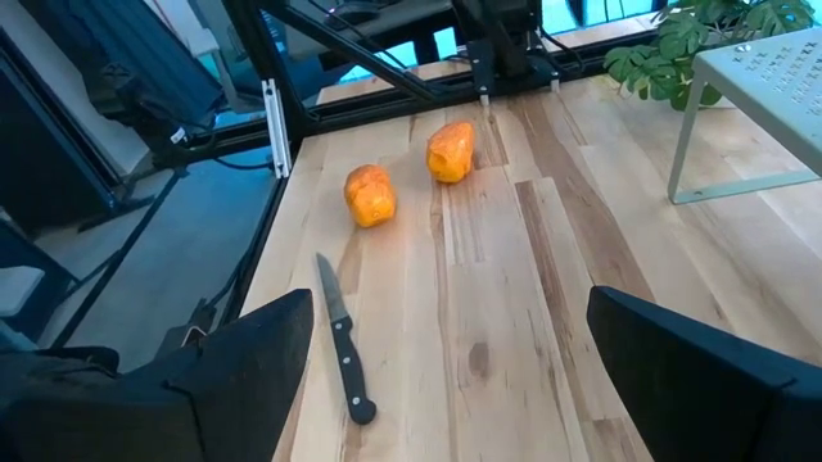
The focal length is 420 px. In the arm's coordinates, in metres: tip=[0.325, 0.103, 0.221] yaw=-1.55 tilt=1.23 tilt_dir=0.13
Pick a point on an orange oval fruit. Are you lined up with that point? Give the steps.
Orange oval fruit: pixel (369, 190)
Where the gripper would land, going straight down: below the picture
Error right in the picture ≈ -0.119 m
Error up in the picture ≈ 0.316 m
Picture right, in the arm's axes = (cos(yaw), sin(yaw)) = (cos(-1.55), sin(-1.55)) = (0.021, -1.000)
Picture up, in the arm's axes = (-sin(yaw), cos(yaw)) = (1.000, 0.021)
Move = error right × picture right + error up × picture up = -0.119 × (0.021, -1.000) + 0.316 × (1.000, 0.021) = (0.314, 0.126) m
Target = tip + move = (0.325, 0.103) + (0.314, 0.126) = (0.639, 0.229) m
Length of the move = √(0.314² + 0.126²) = 0.338 m
Lined up (within 0.02 m)? 0.338 ≥ 0.02, so no
